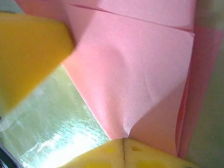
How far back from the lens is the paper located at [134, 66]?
0.071 m
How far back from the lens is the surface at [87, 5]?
0.074 m
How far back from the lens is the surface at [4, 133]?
0.293 m
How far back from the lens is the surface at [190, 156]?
0.072 m
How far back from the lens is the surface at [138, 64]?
0.069 m
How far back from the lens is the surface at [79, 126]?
0.122 m
